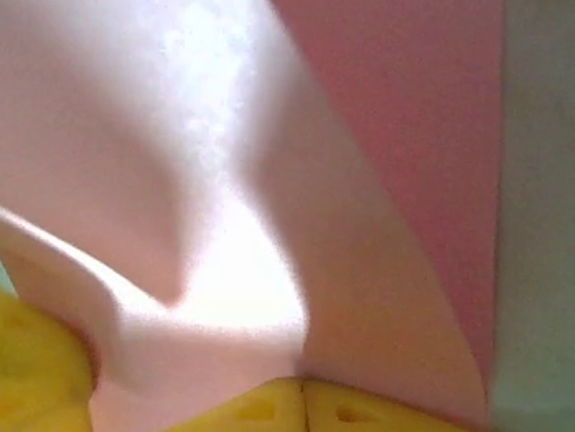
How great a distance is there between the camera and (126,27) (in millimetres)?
87

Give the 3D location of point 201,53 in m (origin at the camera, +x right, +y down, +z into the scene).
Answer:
(-0.011, -0.020, 0.080)

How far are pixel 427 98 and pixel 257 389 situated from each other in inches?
1.80

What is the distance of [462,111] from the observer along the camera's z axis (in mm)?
61

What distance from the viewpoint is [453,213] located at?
0.067 meters

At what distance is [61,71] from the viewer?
0.100 m

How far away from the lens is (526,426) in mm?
72

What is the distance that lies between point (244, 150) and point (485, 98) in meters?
0.033

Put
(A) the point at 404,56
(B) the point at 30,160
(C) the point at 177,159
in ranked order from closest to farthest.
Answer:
(A) the point at 404,56 → (C) the point at 177,159 → (B) the point at 30,160

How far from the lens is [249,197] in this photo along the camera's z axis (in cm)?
8.5

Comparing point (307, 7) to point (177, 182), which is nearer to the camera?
point (307, 7)

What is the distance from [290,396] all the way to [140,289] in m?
0.037

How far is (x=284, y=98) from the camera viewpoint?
0.075 meters

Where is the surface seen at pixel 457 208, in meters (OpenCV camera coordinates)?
(0.017, -0.001, 0.066)

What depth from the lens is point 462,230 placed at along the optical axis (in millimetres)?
67

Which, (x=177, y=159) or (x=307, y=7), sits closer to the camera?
(x=307, y=7)

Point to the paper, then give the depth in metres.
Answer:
(107, 14), 0.088 metres

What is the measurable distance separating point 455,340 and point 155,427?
0.074 metres
